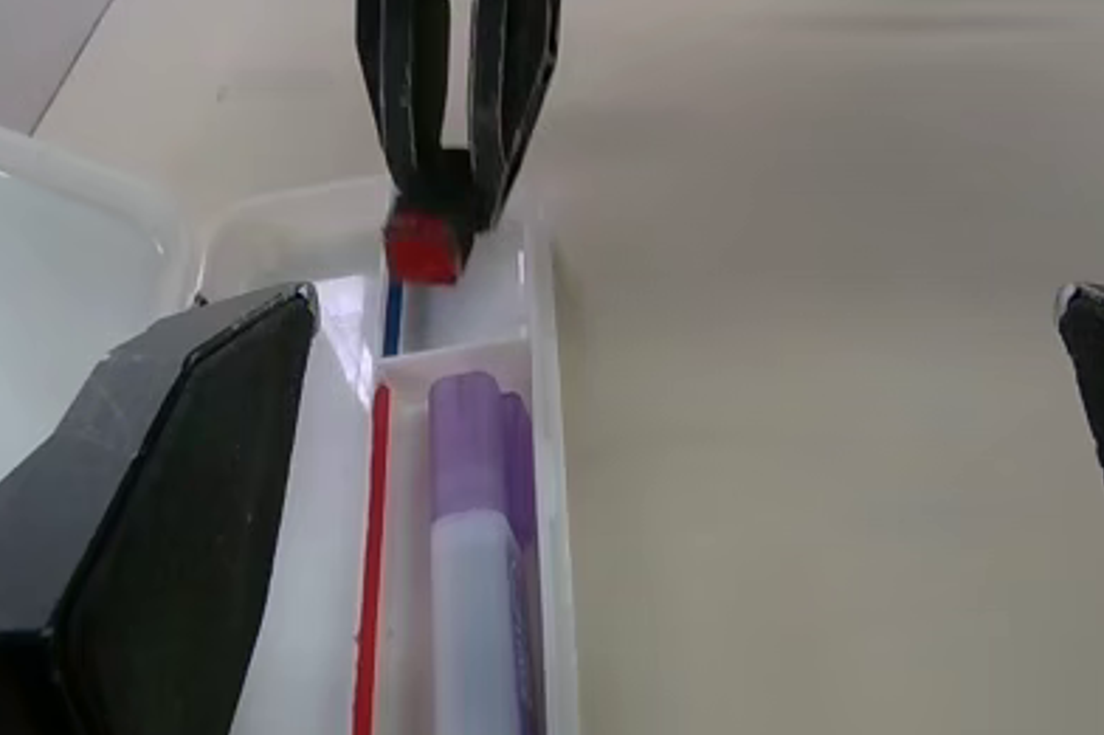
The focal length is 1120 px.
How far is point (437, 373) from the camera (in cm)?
25.9
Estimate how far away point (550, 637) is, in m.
0.212
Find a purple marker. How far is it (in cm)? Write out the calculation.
Position in the image: (483, 685)
Edges: (434, 637), (527, 634)
Span in pixels = sqrt((527 - 434)^2 + (637 - 634)^2) = 93 px
Physical span ≈ 1.8 cm
Distance from the camera = focal length * physical span / span in pixels = 1120 * 1.8 / 93 = 21.7 cm
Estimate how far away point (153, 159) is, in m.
0.338
